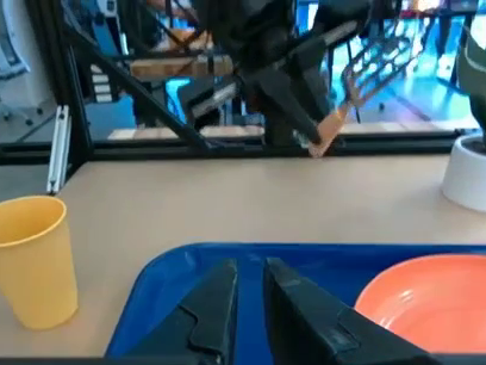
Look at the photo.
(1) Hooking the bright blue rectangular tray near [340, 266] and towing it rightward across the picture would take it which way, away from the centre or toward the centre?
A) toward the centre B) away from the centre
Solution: B)
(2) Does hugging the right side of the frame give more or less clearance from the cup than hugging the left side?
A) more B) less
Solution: A)
